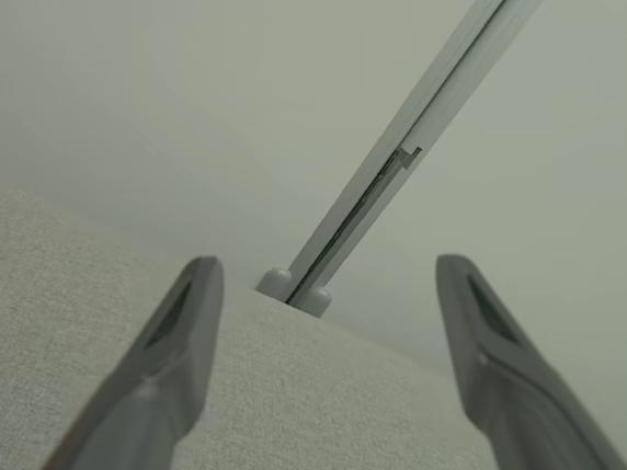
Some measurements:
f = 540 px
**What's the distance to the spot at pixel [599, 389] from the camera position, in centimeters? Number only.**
101

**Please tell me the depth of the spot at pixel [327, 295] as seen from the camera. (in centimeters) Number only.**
85

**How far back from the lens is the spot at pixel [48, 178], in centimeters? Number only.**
73

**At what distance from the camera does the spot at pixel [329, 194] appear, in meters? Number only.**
0.77

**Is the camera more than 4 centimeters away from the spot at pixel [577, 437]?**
Yes

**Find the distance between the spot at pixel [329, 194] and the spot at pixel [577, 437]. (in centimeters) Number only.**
72

